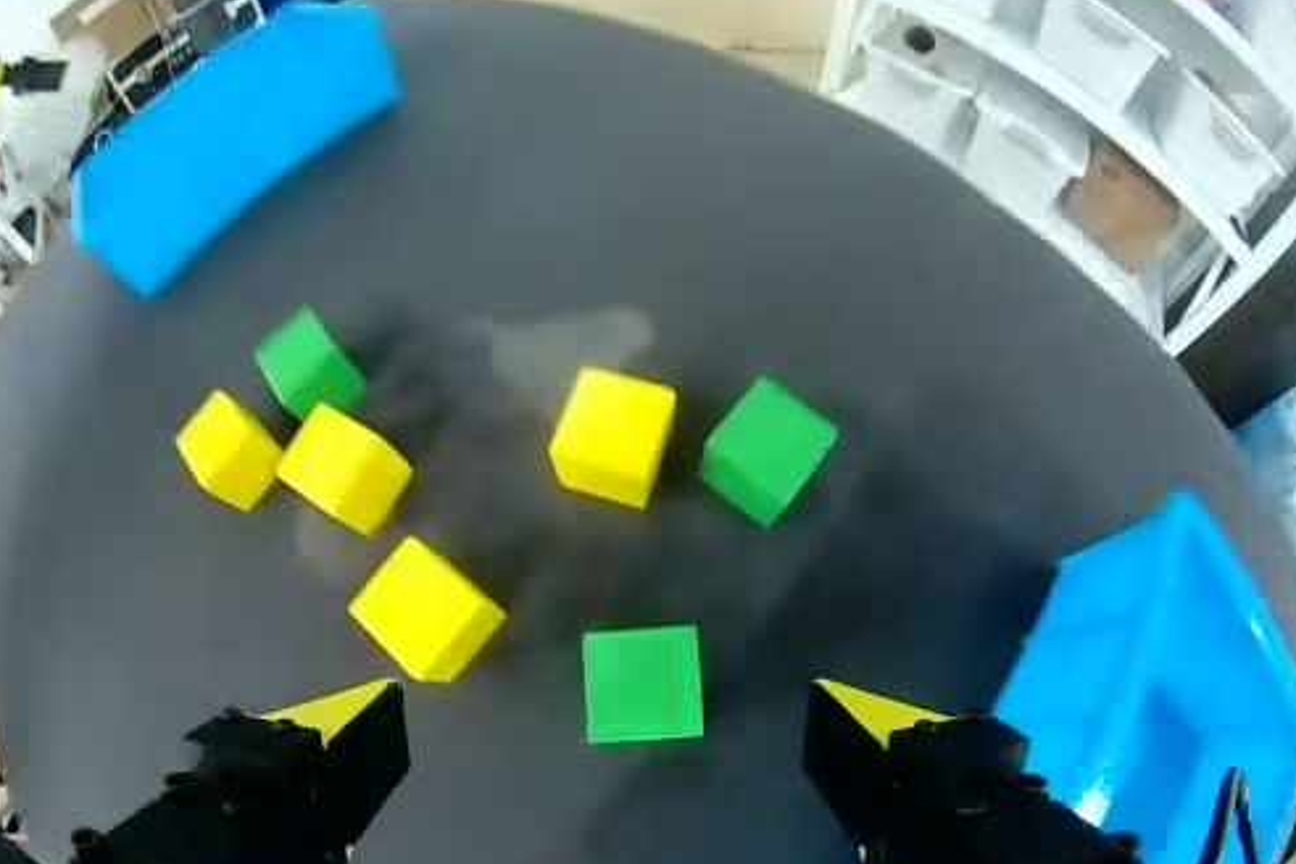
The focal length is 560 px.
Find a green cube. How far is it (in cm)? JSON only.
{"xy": [770, 446], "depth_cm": 15.6}
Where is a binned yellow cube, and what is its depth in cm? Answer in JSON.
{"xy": [341, 467], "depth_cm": 16.0}
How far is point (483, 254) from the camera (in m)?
0.221
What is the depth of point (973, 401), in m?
0.187
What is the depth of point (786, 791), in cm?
14.8
